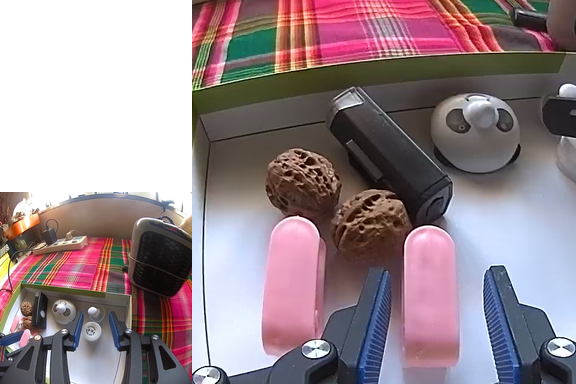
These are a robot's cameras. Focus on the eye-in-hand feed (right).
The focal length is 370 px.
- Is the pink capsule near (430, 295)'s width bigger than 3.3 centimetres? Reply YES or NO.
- NO.
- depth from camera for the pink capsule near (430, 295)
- It's about 11.4 centimetres away.
